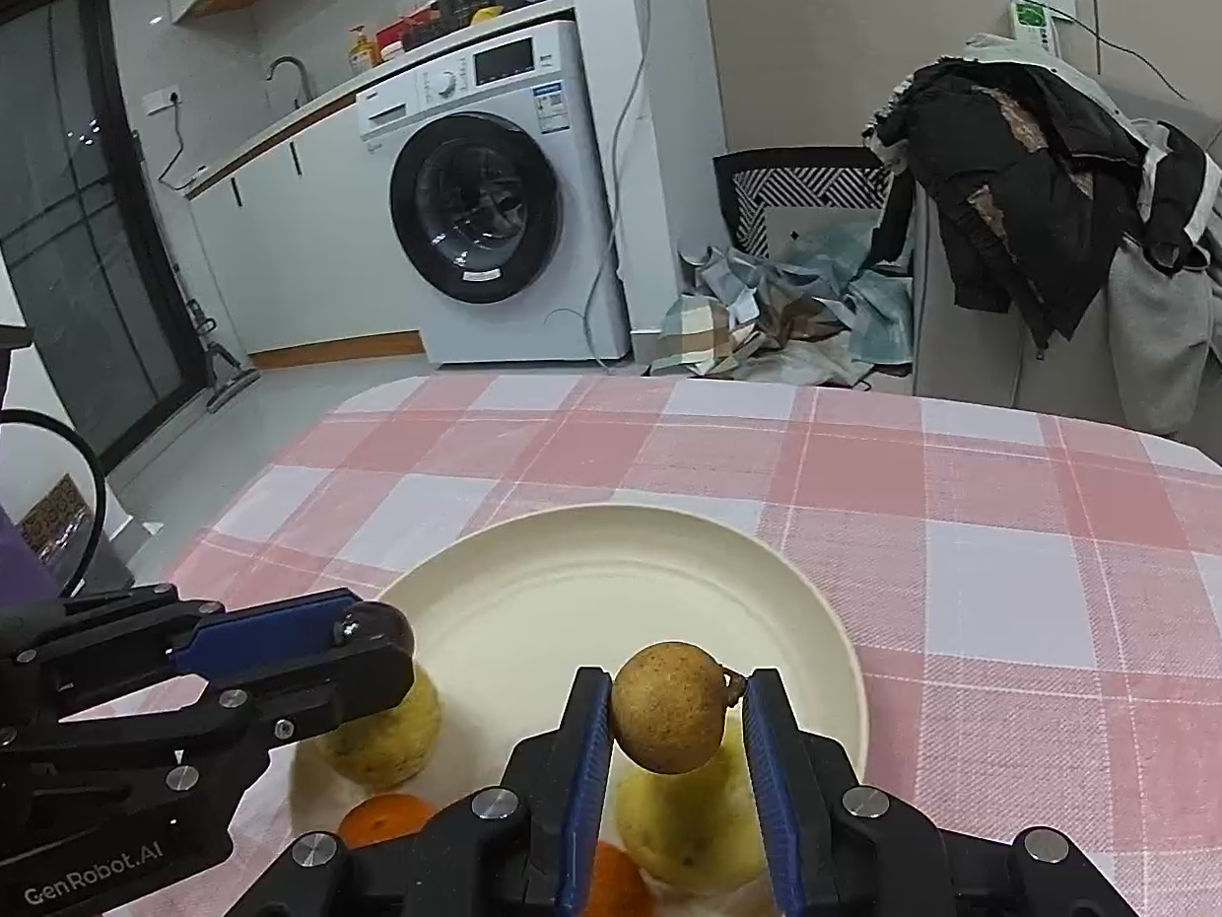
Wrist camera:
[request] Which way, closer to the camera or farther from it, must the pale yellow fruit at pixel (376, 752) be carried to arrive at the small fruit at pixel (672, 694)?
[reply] closer
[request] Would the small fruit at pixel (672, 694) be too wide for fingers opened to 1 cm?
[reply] Yes
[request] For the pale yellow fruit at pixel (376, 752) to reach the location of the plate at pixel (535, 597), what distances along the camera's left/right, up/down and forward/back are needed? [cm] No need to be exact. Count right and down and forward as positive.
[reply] [+3, -4, +8]
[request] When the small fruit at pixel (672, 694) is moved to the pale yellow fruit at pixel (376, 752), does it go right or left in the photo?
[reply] left
